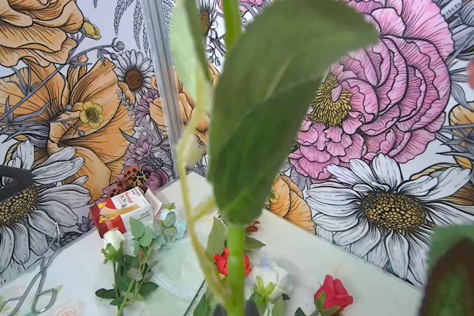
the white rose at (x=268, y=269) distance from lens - 48.6 cm
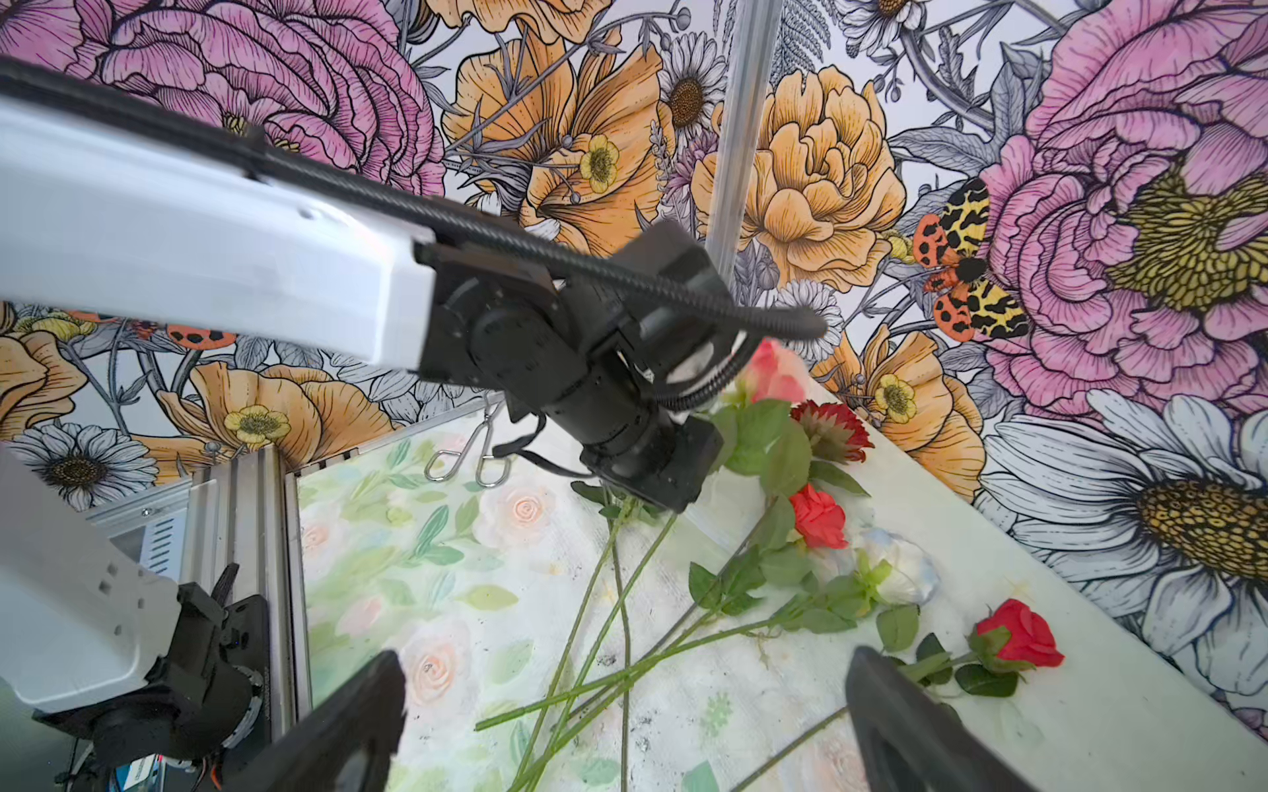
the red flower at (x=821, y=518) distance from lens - 46.4 cm
